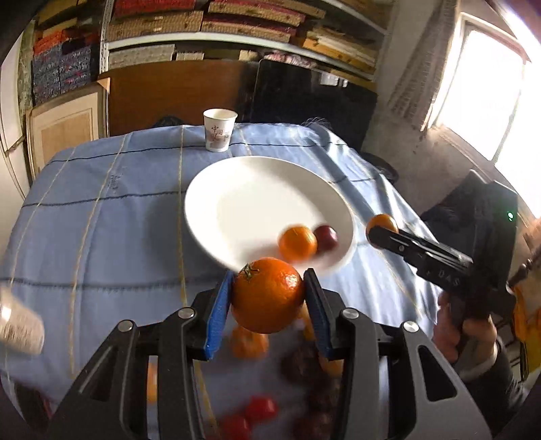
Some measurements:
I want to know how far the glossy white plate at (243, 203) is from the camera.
336 mm
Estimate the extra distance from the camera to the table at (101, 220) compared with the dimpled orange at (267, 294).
148 mm
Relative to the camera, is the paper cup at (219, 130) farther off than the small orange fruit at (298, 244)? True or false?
true
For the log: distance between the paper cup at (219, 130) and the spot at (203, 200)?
192 mm
